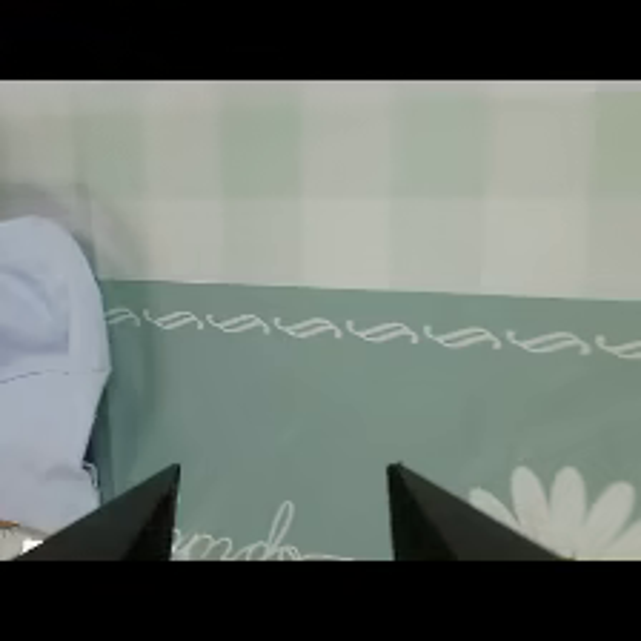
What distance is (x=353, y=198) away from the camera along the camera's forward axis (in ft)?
0.956

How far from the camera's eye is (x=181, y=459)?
0.347 metres

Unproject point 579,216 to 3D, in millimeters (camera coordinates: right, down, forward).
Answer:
(120, -56, 263)

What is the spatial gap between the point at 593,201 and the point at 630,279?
3.4cm

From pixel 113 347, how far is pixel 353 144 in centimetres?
16.2

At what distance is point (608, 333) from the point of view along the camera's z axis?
267mm

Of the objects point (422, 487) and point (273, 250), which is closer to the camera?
point (422, 487)

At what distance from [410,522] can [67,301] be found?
23.1cm

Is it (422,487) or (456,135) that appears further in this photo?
(456,135)

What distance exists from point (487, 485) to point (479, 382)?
47mm

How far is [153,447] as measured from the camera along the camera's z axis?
35.2 cm

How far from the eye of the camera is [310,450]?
1.054 feet

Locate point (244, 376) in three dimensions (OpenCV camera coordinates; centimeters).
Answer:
(-1.7, 1.0, 32.6)

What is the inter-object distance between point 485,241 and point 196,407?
16.2 cm

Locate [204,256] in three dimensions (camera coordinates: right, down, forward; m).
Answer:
(-0.036, -0.049, 0.320)

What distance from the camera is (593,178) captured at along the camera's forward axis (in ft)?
0.850

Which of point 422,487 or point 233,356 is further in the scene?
point 233,356

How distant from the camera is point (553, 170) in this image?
263 millimetres

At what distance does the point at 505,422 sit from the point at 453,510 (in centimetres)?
14.0

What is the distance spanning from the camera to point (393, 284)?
29.3 cm

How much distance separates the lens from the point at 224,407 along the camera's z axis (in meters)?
0.333
